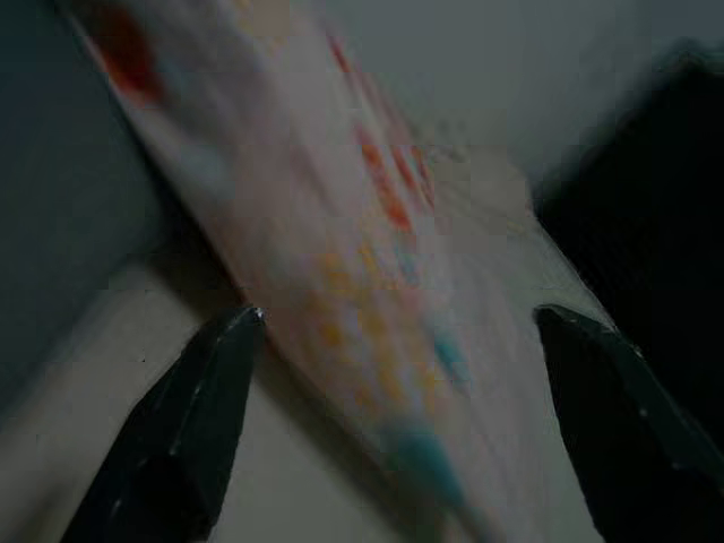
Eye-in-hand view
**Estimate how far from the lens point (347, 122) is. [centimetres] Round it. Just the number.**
30

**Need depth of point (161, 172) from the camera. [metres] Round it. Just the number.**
0.28

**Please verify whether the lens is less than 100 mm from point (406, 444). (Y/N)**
N

